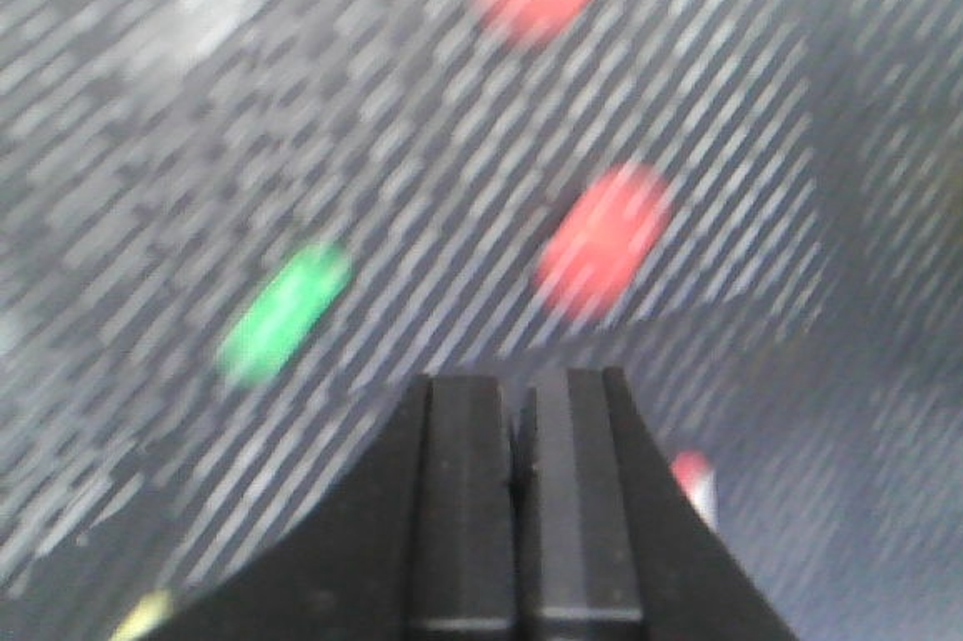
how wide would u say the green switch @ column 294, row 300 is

1.0 in

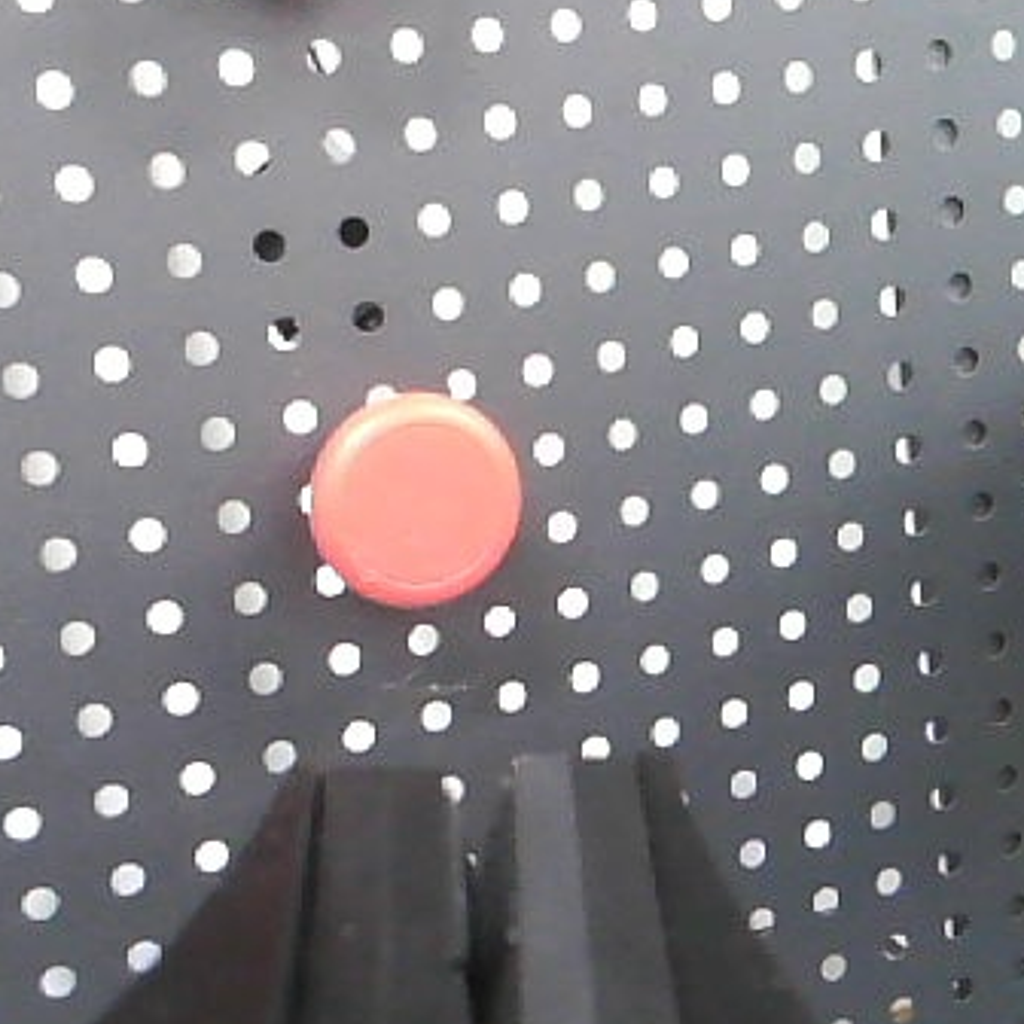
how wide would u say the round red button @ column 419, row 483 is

1.5 in

